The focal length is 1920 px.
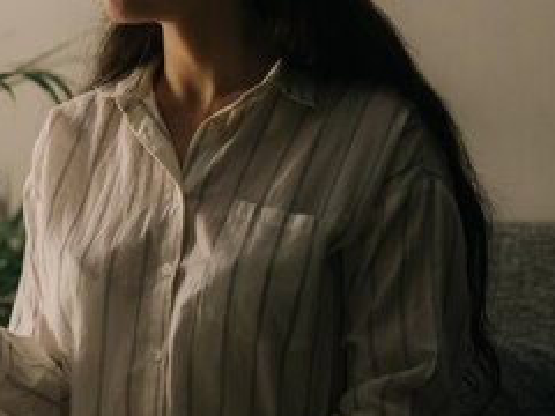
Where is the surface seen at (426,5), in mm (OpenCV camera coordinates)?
(192, -260, 2474)

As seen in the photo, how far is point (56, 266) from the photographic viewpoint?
174 centimetres

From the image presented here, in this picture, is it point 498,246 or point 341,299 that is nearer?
point 341,299

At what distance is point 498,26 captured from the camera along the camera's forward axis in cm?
242

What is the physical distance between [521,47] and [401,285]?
2.88ft

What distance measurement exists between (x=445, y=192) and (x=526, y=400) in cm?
50

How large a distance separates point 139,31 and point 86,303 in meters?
0.30

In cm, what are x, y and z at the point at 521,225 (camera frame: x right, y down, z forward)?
(28, 2, 223)

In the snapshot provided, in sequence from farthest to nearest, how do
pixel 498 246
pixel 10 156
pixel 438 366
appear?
pixel 10 156
pixel 498 246
pixel 438 366

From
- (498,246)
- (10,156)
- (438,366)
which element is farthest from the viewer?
(10,156)

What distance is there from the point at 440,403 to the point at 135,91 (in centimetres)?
43

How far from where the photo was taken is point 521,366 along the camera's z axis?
6.83 feet

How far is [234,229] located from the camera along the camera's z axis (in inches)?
64.9

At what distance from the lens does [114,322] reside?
166cm

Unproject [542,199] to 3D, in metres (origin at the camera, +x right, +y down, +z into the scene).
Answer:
(0.33, -0.01, 2.38)

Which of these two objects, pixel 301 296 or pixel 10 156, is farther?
pixel 10 156

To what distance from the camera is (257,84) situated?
5.67ft

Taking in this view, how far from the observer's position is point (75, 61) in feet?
9.44

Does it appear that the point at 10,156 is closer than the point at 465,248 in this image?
No

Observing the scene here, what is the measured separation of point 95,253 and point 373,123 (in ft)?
0.88

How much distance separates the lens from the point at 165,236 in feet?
5.51

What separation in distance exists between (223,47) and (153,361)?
0.30 metres

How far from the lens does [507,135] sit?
7.88 feet
